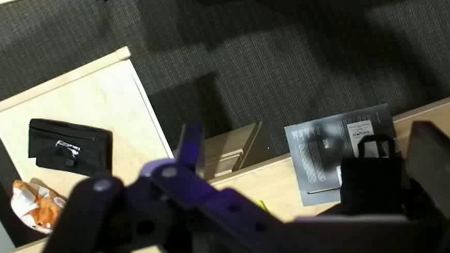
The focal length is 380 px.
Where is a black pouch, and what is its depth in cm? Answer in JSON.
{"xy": [68, 146], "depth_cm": 73.5}
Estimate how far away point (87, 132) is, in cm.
72.3
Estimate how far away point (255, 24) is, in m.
1.319
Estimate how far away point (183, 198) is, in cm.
10.2
